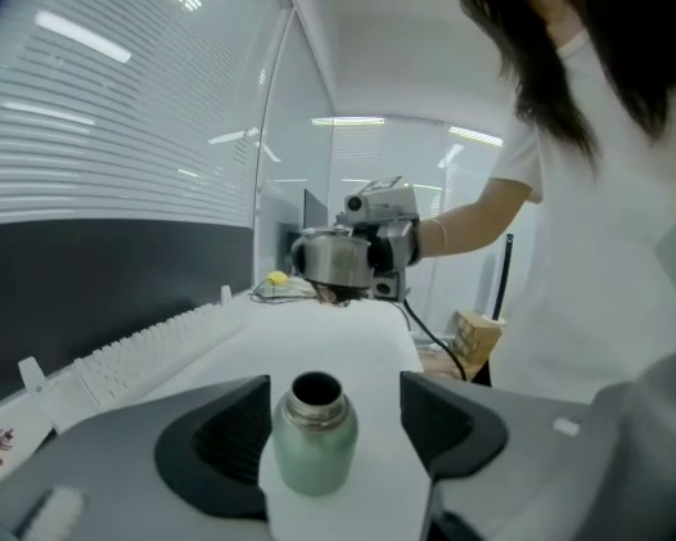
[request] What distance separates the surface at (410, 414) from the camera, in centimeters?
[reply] Approx. 7.1 cm
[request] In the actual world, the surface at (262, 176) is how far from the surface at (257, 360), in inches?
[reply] Approx. 28.7 in
